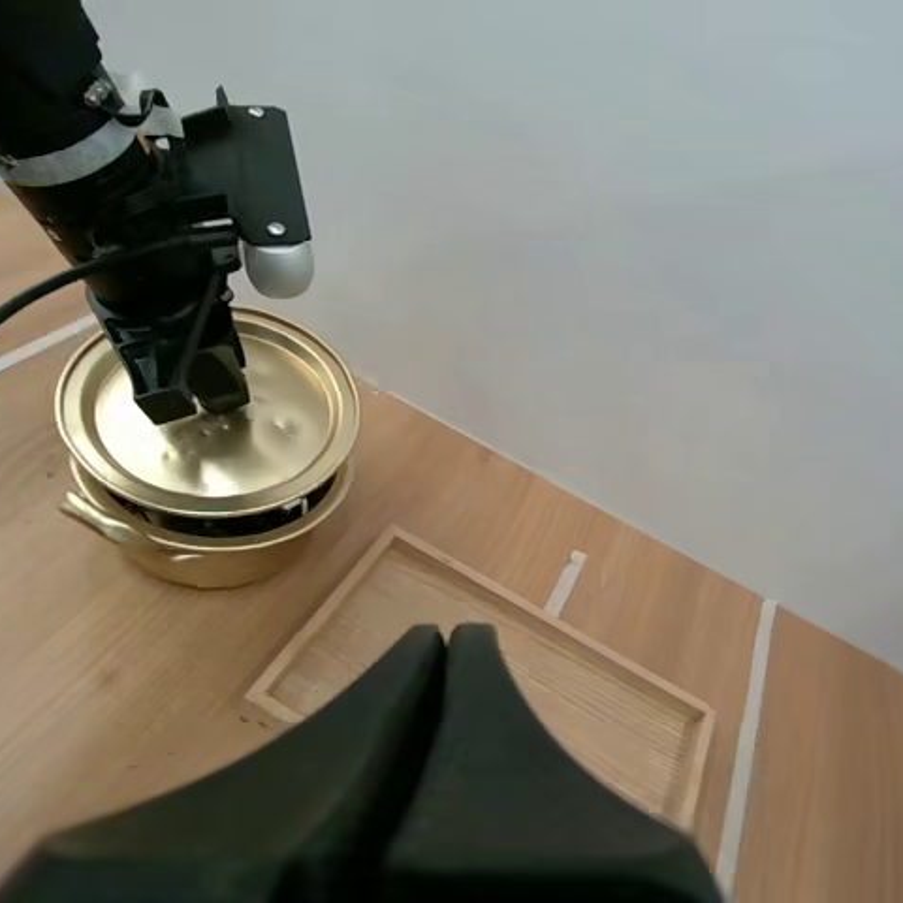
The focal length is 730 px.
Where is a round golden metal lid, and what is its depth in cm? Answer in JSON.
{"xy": [254, 459], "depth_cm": 43.1}
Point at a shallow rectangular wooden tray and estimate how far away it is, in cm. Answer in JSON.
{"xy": [631, 725], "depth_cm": 48.6}
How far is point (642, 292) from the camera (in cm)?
51.2
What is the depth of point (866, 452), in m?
0.516
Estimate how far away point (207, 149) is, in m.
0.320
